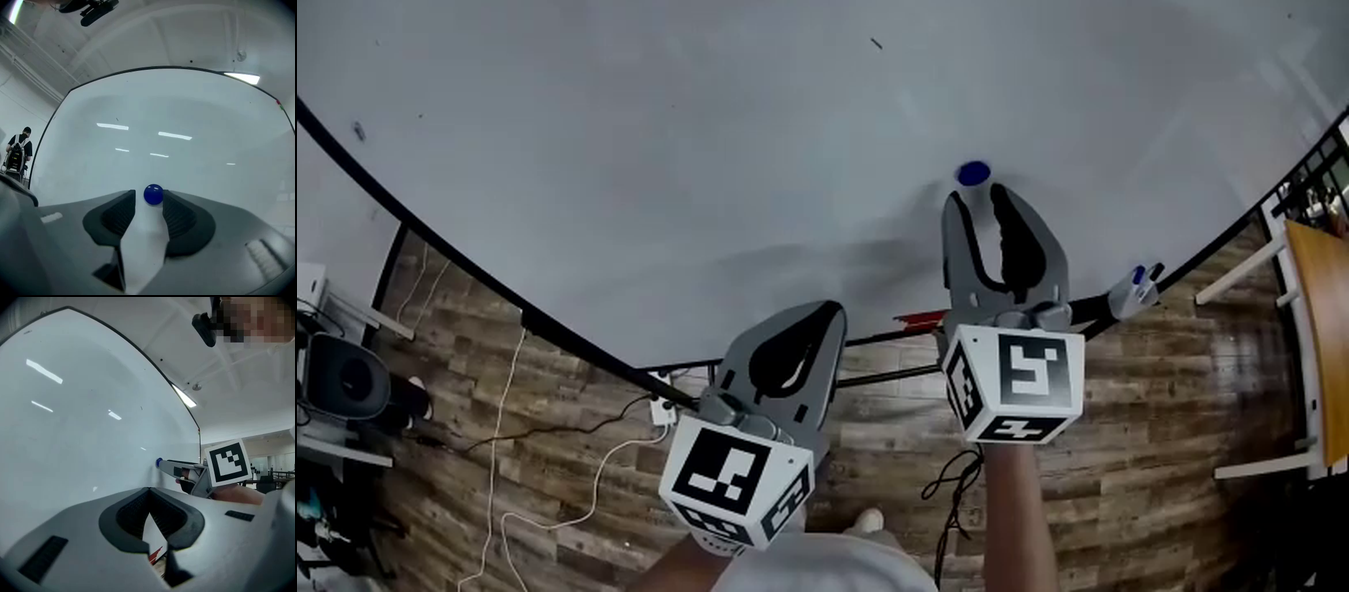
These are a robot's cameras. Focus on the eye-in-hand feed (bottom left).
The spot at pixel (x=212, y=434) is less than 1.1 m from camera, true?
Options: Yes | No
No
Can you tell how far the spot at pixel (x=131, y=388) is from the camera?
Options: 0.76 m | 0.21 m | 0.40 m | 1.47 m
0.21 m
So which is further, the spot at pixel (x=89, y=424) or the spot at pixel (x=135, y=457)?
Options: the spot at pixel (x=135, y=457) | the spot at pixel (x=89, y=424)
the spot at pixel (x=135, y=457)
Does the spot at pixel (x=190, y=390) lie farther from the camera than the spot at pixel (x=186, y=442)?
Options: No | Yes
Yes
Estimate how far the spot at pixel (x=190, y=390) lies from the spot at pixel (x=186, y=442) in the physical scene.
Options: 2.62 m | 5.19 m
2.62 m
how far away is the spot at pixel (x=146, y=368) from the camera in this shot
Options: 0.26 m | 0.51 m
0.26 m
